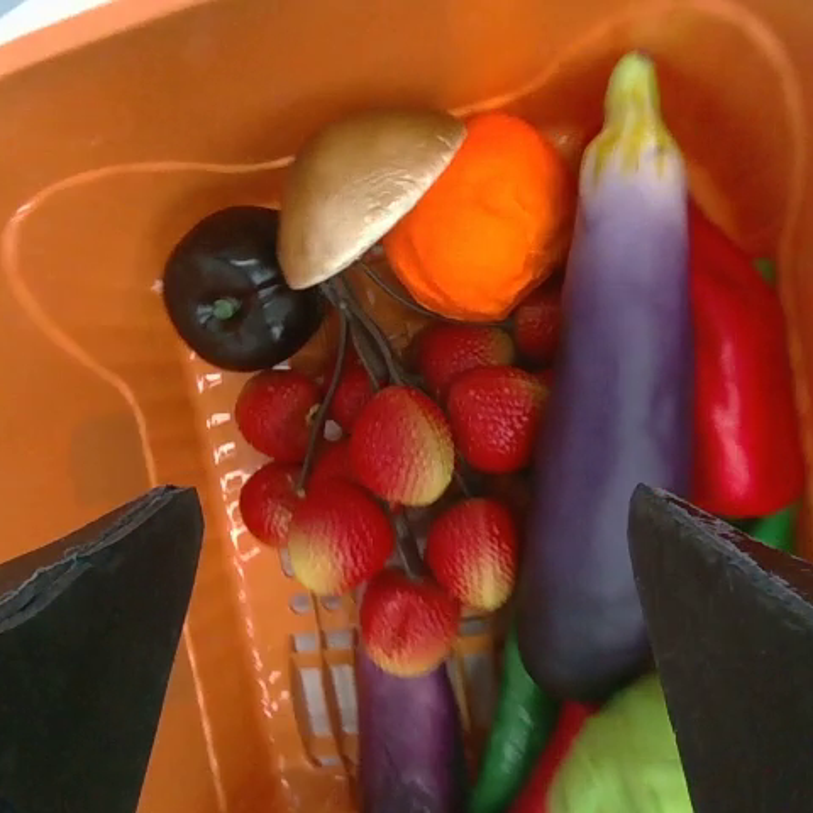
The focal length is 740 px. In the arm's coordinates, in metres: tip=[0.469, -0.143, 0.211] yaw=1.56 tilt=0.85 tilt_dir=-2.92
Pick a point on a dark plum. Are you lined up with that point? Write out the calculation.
Dark plum: pixel (226, 288)
Where the gripper would land, going straight down: (492, 454)
Error right in the picture ≈ -0.099 m
Error up in the picture ≈ 0.058 m
Picture right, in the arm's axes = (cos(yaw), sin(yaw)) = (cos(1.56), sin(1.56)) = (0.011, 1.000)
Picture up, in the arm's axes = (-sin(yaw), cos(yaw)) = (-1.000, 0.011)
Move = error right · picture right + error up · picture up = -0.099 · (0.011, 1.000) + 0.058 · (-1.000, 0.011) = (-0.059, -0.098) m
New position = tip + move = (0.469, -0.143) + (-0.059, -0.098) = (0.410, -0.241) m
Length of the move = √((-0.059)² + (-0.098)²) = 0.114 m
Lined up (within 0.02 m)? 0.114 ≥ 0.02, so no
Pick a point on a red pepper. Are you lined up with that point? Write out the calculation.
Red pepper: pixel (742, 373)
Where the gripper would land, going straight down: (492, 454)
Error right in the picture ≈ 0.080 m
Error up in the picture ≈ 0.028 m
Picture right, in the arm's axes = (cos(yaw), sin(yaw)) = (cos(1.56), sin(1.56)) = (0.011, 1.000)
Picture up, in the arm's axes = (-sin(yaw), cos(yaw)) = (-1.000, 0.011)
Move = error right · picture right + error up · picture up = 0.080 · (0.011, 1.000) + 0.028 · (-1.000, 0.011) = (-0.027, 0.080) m
New position = tip + move = (0.469, -0.143) + (-0.027, 0.080) = (0.442, -0.063) m
Length of the move = √((-0.027)² + 0.080²) = 0.084 m
Lined up (within 0.02 m)? 0.084 ≥ 0.02, so no
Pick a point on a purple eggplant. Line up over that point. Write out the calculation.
Purple eggplant: pixel (615, 390)
Where the gripper would land, going straight down: (492, 454)
Error right in the picture ≈ 0.041 m
Error up in the picture ≈ 0.022 m
Picture right, in the arm's axes = (cos(yaw), sin(yaw)) = (cos(1.56), sin(1.56)) = (0.011, 1.000)
Picture up, in the arm's axes = (-sin(yaw), cos(yaw)) = (-1.000, 0.011)
Move = error right · picture right + error up · picture up = 0.041 · (0.011, 1.000) + 0.022 · (-1.000, 0.011) = (-0.022, 0.041) m
New position = tip + move = (0.469, -0.143) + (-0.022, 0.041) = (0.447, -0.102) m
Length of the move = √((-0.022)² + 0.041²) = 0.047 m
Already lined up (within 0.02 m)? 0.047 ≥ 0.02, so no
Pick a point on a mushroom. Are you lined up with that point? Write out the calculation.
Mushroom: pixel (361, 170)
Where the gripper would land, going straight down: (492, 454)
Error right in the picture ≈ -0.033 m
Error up in the picture ≈ 0.087 m
Picture right, in the arm's axes = (cos(yaw), sin(yaw)) = (cos(1.56), sin(1.56)) = (0.011, 1.000)
Picture up, in the arm's axes = (-sin(yaw), cos(yaw)) = (-1.000, 0.011)
Move = error right · picture right + error up · picture up = -0.033 · (0.011, 1.000) + 0.087 · (-1.000, 0.011) = (-0.087, -0.032) m
New position = tip + move = (0.469, -0.143) + (-0.087, -0.032) = (0.382, -0.175) m
Length of the move = √((-0.087)² + (-0.032)²) = 0.093 m
Lined up (within 0.02 m)? 0.093 ≥ 0.02, so no
